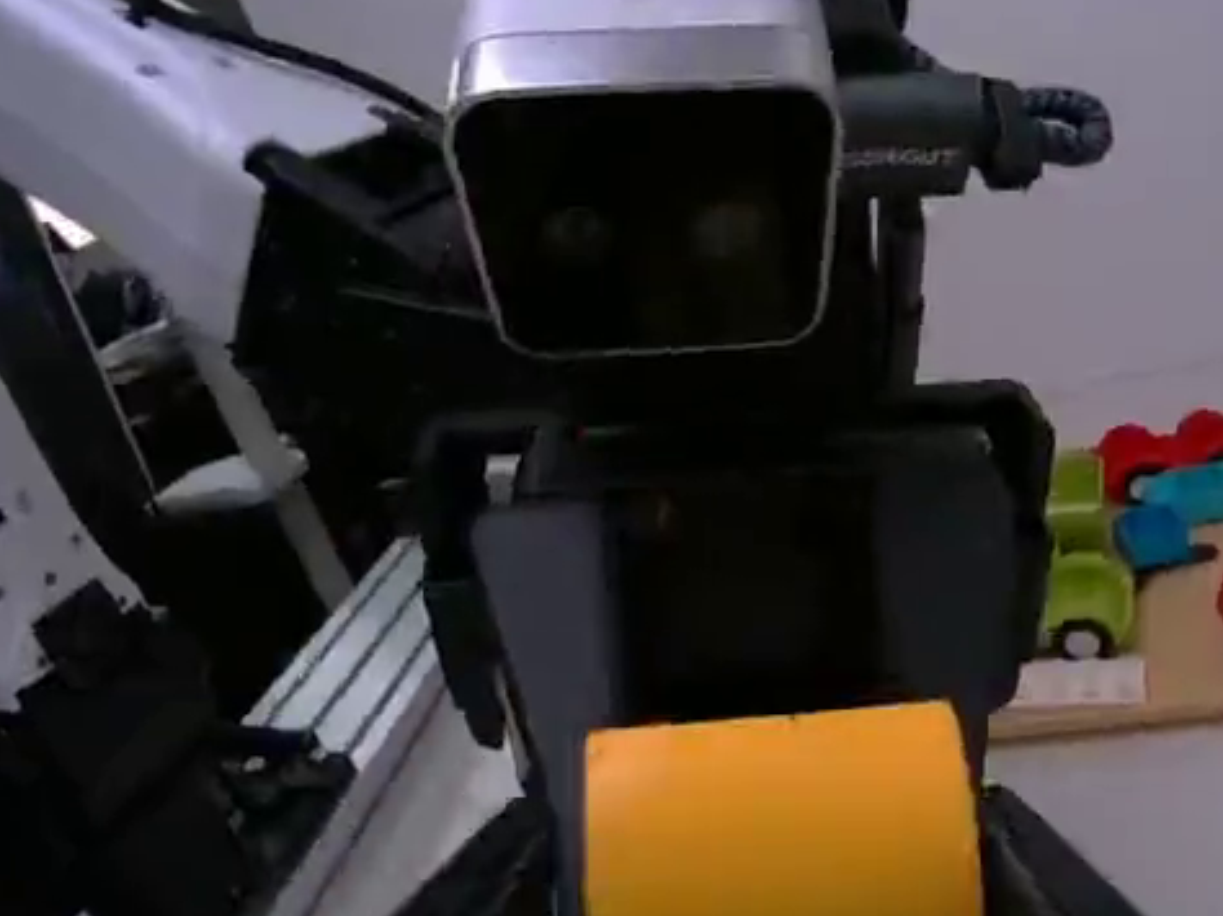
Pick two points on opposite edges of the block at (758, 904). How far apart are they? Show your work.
Physical span ~ 3.1 cm
Opposite edges: (581, 915), (981, 891)
Apparent span = sqrt((981 - 581)**2 + (915 - 891)**2) = 401 px
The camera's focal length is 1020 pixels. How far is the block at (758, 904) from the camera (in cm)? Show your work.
Distance = focal length * physical span / apparent span = 1020 * 3.1 / 401 = 7.9 cm
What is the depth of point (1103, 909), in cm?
6.8
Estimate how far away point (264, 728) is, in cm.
54.4
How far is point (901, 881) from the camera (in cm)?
7.8
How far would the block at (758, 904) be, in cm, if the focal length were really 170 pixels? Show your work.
Distance = focal length * physical span / apparent span = 170 * 3.1 / 401 = 1.3 cm
